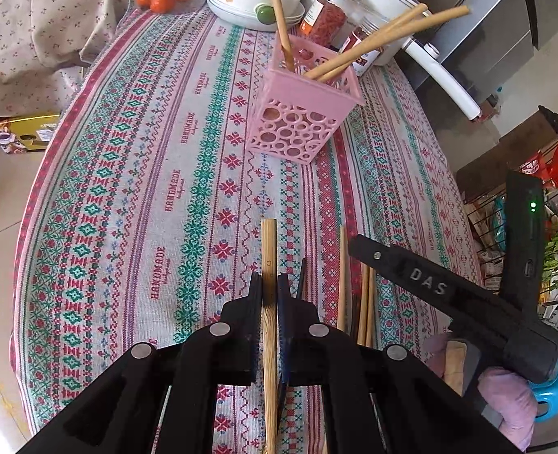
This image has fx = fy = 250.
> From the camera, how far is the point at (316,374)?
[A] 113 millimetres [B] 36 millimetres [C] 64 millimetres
C
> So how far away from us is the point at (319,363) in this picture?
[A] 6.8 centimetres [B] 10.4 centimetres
A
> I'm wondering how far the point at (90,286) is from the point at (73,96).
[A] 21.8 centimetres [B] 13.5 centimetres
A
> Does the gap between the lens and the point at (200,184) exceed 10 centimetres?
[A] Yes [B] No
A
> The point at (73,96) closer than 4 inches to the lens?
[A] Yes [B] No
B
